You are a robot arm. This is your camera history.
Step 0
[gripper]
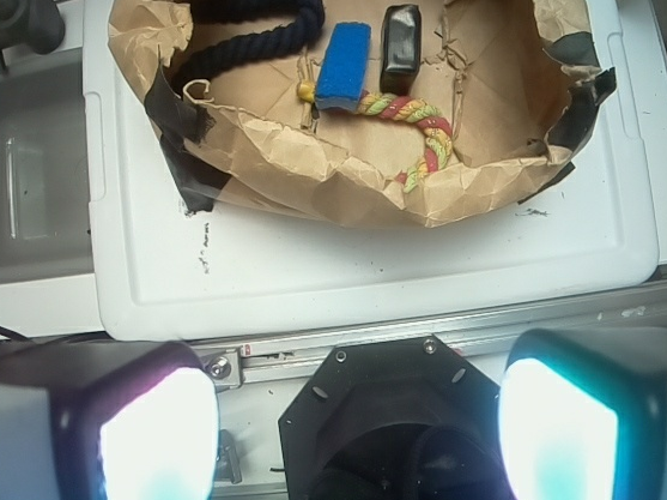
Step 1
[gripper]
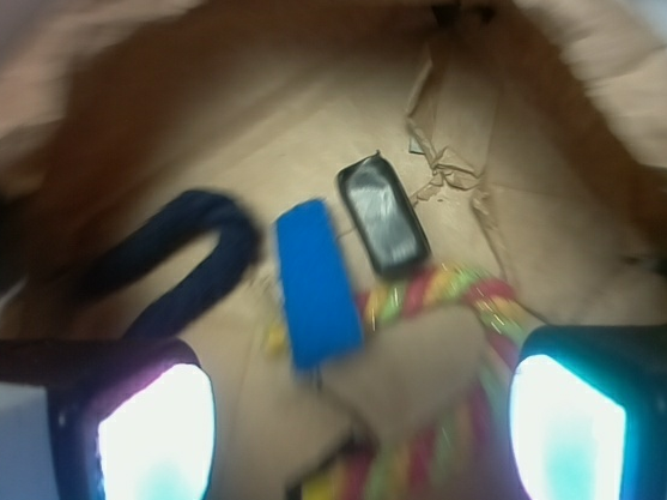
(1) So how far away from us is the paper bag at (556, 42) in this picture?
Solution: 9.6 centimeters
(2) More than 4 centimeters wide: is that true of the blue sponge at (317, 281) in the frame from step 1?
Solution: nope
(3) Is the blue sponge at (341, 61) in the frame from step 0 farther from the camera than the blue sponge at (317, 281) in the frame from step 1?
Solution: yep
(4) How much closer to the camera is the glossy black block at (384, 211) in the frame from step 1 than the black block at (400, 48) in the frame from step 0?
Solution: 9.5 centimeters
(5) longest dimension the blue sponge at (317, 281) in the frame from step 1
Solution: 6.7 centimeters
